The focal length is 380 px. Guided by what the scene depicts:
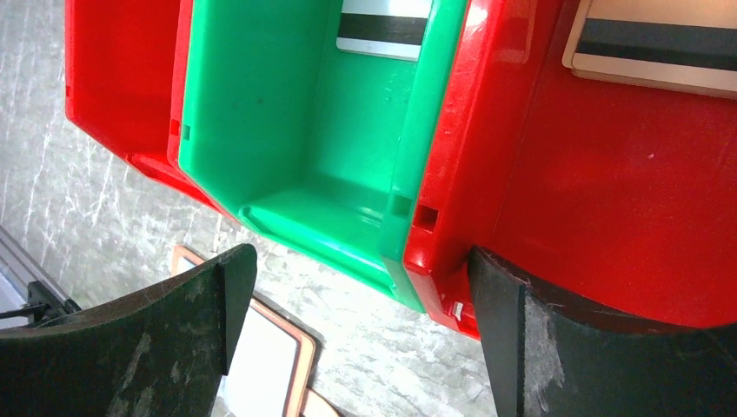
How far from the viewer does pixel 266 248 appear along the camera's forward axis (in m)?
0.266

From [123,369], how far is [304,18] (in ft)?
0.601

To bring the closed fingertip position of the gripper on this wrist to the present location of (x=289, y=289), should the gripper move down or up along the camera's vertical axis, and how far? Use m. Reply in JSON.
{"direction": "down", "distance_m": 0.038}

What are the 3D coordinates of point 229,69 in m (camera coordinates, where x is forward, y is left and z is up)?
(0.175, 0.068, 0.064)

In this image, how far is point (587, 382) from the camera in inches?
2.55

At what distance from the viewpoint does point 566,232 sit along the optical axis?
164 mm

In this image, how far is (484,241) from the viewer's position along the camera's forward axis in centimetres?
16.7

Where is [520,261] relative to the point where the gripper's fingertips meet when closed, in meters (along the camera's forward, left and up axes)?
(0.026, -0.073, -0.007)

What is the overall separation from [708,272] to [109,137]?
1.059 feet

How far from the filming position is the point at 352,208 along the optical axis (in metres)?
0.218

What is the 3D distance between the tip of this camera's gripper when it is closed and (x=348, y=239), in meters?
0.033

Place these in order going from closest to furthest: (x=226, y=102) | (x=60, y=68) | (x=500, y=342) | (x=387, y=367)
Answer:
(x=500, y=342)
(x=226, y=102)
(x=387, y=367)
(x=60, y=68)

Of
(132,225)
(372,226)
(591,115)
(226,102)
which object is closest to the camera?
(591,115)

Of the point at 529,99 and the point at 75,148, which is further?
the point at 75,148

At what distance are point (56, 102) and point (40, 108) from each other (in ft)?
0.151

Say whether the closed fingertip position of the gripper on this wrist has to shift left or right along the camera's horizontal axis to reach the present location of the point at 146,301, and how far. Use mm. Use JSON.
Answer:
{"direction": "left", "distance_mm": 48}

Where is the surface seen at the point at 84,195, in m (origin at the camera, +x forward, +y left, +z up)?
(0.405, 0.316, 0.013)

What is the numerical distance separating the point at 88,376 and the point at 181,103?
13.9 centimetres

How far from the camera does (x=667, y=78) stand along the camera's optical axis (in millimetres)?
133

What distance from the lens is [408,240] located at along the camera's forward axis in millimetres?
117

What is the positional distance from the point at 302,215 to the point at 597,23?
6.11 inches

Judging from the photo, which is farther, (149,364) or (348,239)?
(348,239)

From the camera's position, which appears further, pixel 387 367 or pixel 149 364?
pixel 387 367

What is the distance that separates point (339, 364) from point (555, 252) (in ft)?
0.498

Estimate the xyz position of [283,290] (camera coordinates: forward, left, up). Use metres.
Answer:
(0.261, 0.064, -0.058)

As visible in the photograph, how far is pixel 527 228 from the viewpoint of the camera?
17.2 cm

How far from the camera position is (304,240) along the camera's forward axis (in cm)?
18.8
